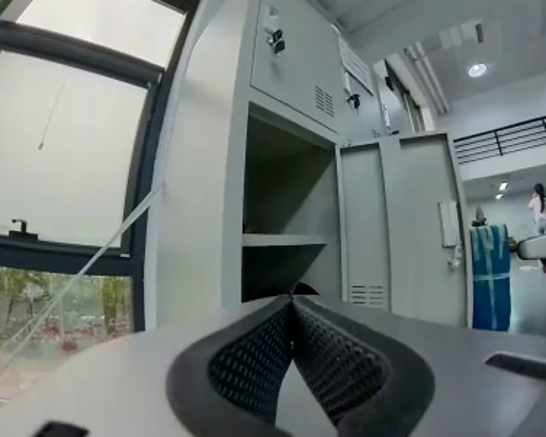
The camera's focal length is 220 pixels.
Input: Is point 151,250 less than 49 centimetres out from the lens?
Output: no
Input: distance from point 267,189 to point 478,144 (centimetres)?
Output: about 660.1 centimetres
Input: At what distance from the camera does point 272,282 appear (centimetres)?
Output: about 63.9 centimetres
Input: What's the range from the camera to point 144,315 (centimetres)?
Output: about 76.8 centimetres
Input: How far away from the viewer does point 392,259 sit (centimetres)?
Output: about 39.6 centimetres
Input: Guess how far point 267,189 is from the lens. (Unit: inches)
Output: about 26.0 inches
